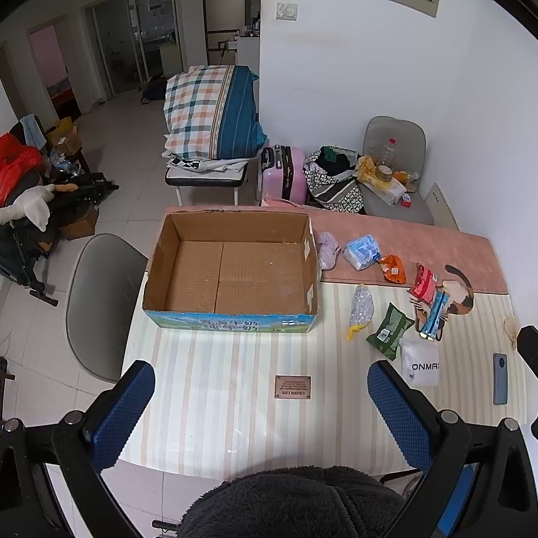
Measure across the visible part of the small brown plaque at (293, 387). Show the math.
Actual size ≈ 7.6 cm
Opposite edges: (274, 387), (311, 387)
Size in pixels = 311 − 274 = 37 px
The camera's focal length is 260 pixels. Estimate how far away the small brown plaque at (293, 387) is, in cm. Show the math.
Depth = focal length × actual size / size in pixels = 260 × 7.6 / 37 = 53.4 cm
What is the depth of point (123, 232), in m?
1.59
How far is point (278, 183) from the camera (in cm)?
119.8
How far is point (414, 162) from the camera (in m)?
1.14
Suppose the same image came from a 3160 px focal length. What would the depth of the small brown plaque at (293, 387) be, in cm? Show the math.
Depth = focal length × actual size / size in pixels = 3160 × 7.6 / 37 = 649.1 cm
